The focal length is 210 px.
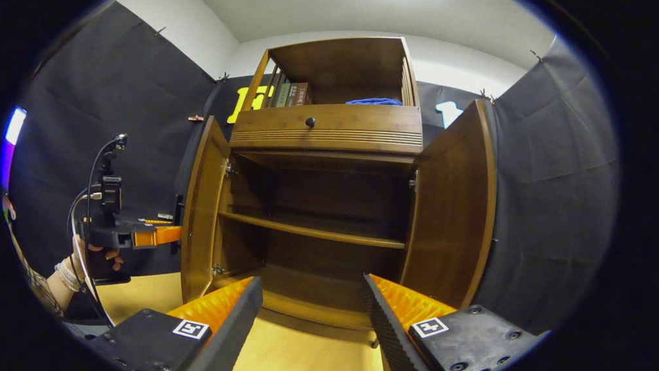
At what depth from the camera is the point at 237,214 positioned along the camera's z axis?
664mm

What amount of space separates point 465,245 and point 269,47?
2.419m

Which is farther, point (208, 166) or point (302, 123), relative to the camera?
point (302, 123)

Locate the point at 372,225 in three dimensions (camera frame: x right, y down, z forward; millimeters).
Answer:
(175, 185, 822)

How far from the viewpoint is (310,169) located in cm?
86.1

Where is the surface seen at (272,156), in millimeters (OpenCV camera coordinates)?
(-167, -96, 592)

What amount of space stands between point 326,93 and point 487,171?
0.957 m

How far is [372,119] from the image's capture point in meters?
0.490

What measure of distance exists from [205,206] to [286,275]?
1.799 feet

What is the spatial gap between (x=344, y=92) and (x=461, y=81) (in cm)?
104.9

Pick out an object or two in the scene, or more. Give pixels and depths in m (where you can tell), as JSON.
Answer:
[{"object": "bare inner shelf", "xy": [314, 232], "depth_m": 0.514}, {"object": "brown wooden shoe cabinet", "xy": [325, 130], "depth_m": 0.514}, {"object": "light wooden floor", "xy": [296, 361]}, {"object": "blue cloth", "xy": [374, 101]}]

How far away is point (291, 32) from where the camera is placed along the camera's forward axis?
1.667 meters

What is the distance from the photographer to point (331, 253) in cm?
87.0

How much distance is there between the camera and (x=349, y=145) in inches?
19.21

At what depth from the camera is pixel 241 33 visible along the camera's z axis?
1.633 metres

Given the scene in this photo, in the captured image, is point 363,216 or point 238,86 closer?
point 363,216

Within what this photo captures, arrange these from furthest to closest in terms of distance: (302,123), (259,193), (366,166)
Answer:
(259,193) > (366,166) > (302,123)

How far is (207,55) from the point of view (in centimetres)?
139.4
